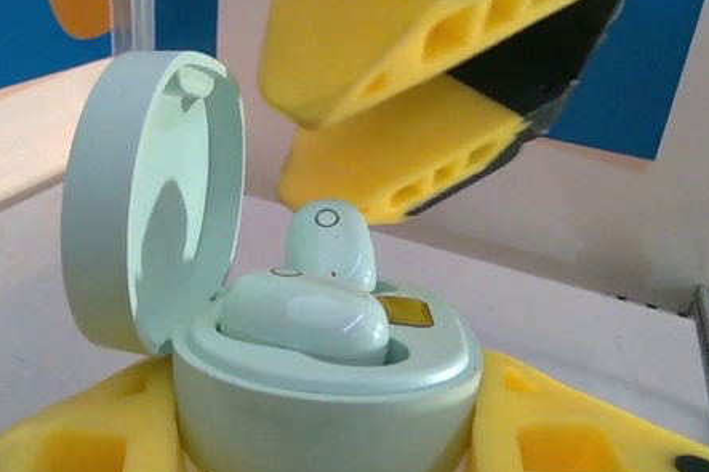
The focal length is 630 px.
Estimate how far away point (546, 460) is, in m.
0.076
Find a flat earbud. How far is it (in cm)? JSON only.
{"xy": [303, 319], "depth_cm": 7.9}
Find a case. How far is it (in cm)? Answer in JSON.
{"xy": [319, 432], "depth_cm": 7.1}
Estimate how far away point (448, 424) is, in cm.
7.5
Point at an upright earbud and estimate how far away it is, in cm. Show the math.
Location: (330, 247)
Opposite edges: (288, 228), (373, 251)
Size in pixels = √((373 - 288)² + (251 - 228)²) = 88 px
Physical size ≈ 1.5 cm
Depth = focal length × physical size / size in pixels = 630 × 1.5 / 88 = 10.7 cm
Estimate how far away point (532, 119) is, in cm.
16.1
